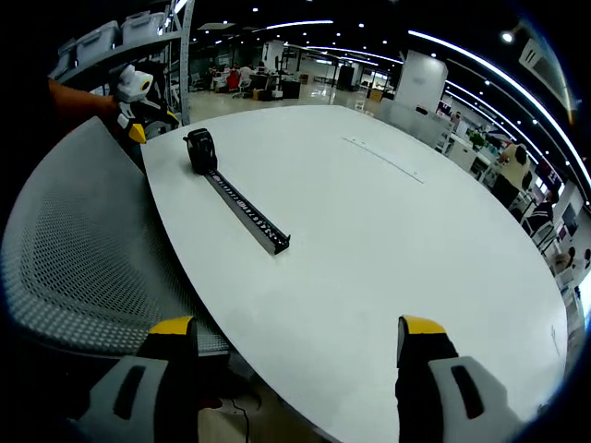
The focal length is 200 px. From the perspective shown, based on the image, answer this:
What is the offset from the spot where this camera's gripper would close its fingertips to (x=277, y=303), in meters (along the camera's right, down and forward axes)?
(-0.027, 0.022, 0.081)

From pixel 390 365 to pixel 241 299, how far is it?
188 mm

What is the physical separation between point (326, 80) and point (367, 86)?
1.310 meters

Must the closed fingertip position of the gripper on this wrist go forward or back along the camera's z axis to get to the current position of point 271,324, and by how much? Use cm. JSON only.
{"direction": "forward", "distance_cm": 6.3}

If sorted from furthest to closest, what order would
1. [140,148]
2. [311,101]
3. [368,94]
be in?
[368,94] → [311,101] → [140,148]

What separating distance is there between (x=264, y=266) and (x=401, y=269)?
19.7 cm

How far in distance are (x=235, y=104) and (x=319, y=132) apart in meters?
3.901

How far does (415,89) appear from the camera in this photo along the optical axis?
3327mm

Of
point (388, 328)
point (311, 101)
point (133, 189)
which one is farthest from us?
point (311, 101)

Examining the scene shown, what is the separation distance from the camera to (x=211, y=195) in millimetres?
318

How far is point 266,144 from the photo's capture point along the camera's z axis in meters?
0.485

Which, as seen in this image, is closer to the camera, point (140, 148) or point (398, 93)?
point (140, 148)

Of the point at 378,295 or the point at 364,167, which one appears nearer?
the point at 378,295

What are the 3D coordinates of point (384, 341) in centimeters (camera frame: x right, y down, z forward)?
(10.1, 13.2, 18.3)

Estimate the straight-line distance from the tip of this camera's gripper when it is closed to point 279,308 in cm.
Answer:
8.5

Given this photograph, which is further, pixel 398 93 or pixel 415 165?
pixel 398 93

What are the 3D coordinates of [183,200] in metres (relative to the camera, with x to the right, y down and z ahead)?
(-0.202, -0.049, 0.300)

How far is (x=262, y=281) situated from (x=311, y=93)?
18.883 ft

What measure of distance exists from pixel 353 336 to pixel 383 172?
424 millimetres

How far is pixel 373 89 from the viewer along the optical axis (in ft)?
14.369

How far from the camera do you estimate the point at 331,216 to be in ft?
1.037

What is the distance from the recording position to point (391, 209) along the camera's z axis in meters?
0.355

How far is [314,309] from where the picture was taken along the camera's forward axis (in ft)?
0.676

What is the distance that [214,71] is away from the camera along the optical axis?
398.8 centimetres

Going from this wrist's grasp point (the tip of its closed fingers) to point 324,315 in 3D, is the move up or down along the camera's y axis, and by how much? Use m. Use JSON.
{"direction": "down", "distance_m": 0.036}

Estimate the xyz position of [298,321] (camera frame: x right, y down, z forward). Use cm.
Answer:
(0.1, 10.1, 19.5)

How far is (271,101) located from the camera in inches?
152.22
